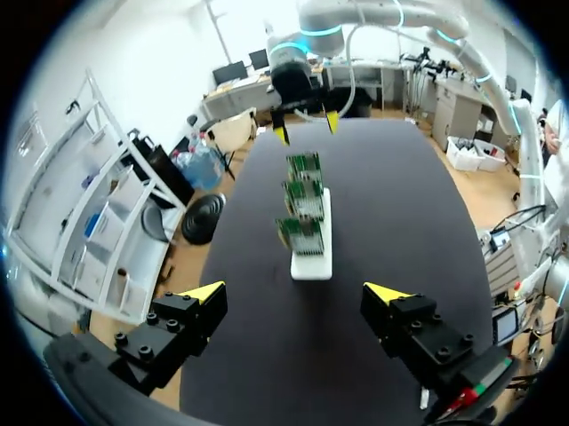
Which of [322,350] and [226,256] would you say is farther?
[226,256]

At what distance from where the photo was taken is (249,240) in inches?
17.12

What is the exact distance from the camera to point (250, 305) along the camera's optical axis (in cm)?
33.8

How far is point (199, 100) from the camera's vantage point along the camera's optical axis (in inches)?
87.06

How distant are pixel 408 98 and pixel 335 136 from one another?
237.9 centimetres

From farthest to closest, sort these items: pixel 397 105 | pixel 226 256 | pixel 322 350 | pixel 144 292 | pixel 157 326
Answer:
pixel 397 105
pixel 144 292
pixel 226 256
pixel 322 350
pixel 157 326

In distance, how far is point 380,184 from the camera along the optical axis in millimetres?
447

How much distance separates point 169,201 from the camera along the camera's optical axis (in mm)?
1486

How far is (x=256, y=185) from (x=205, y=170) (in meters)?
1.489

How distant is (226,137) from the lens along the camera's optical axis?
4.551 feet

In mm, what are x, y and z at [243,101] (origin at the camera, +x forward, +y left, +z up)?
(2712, 865, 2002)

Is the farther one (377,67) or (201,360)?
(377,67)

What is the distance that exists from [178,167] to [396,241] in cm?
204.9

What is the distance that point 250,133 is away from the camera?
1.515m

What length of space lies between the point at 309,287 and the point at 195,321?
30.0 cm

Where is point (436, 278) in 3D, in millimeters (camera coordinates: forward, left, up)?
(277, -287, -123)

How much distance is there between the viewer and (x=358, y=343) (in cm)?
25.5
